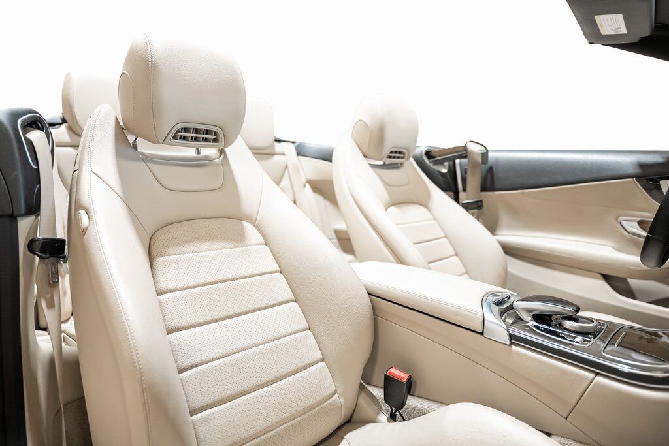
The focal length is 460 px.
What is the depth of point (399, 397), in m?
0.937
